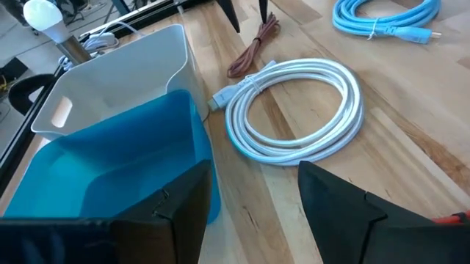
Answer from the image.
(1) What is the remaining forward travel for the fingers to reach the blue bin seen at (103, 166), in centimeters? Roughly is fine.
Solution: In the pointing direction, the distance still to close between the jaws and the blue bin seen at (103, 166) is 17 centimeters.
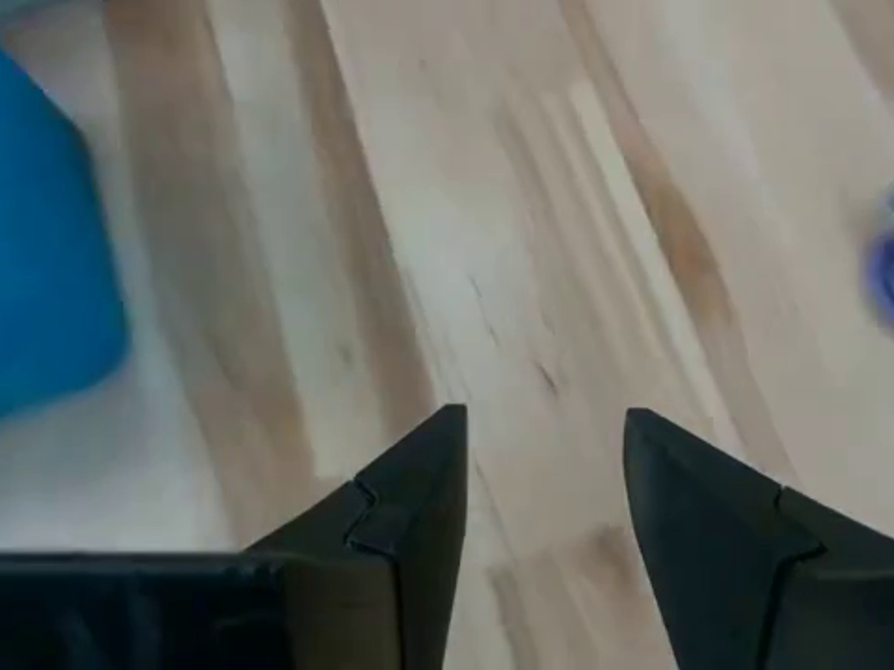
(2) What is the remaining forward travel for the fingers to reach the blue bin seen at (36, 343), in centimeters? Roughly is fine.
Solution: In the pointing direction, the distance still to close between the jaws and the blue bin seen at (36, 343) is 6 centimeters.
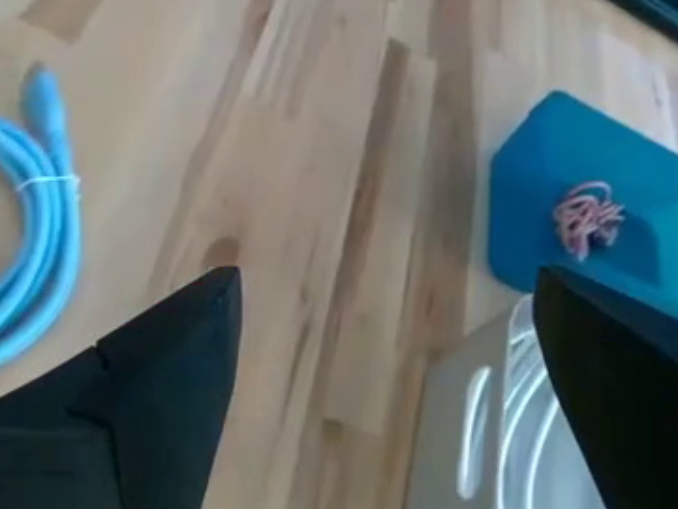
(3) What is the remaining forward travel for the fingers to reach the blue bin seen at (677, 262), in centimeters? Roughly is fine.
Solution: In the pointing direction, the distance still to close between the jaws and the blue bin seen at (677, 262) is 32 centimeters.
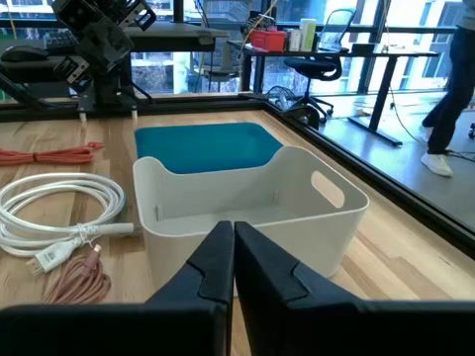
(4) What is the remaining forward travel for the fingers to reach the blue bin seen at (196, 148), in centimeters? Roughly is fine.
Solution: In the pointing direction, the distance still to close between the jaws and the blue bin seen at (196, 148) is 37 centimeters.
